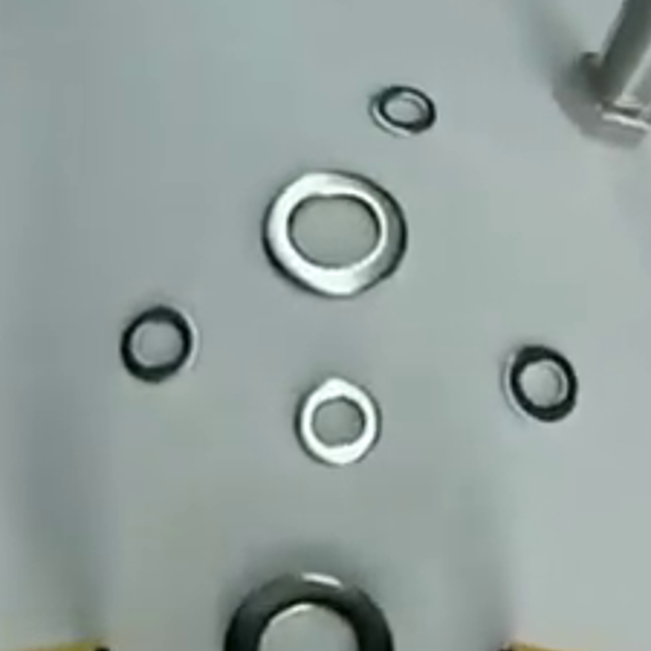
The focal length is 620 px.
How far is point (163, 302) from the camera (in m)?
0.143
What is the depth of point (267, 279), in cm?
14.3
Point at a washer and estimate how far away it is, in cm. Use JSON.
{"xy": [339, 282], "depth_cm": 14.2}
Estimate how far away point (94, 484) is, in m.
0.131
